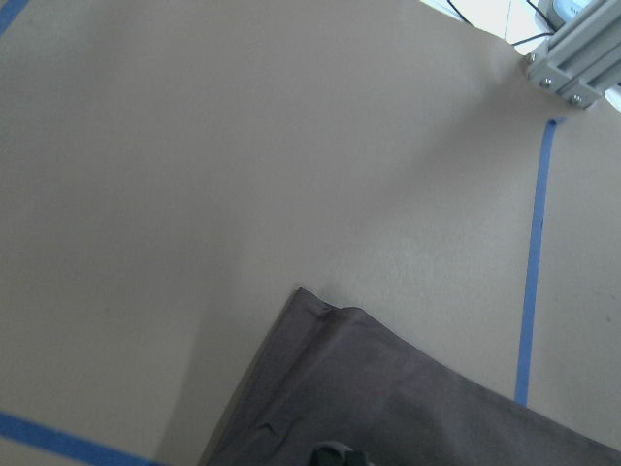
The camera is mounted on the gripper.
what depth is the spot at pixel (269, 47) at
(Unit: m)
~0.334 meters.
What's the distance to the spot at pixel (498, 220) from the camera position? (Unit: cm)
~34.8 centimeters.
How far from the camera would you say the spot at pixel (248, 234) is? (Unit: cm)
~28.3 centimeters.
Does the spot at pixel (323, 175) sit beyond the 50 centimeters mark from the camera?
No.
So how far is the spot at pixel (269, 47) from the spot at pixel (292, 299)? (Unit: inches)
~7.4 inches.
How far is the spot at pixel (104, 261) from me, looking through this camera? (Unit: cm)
~25.2 centimeters.
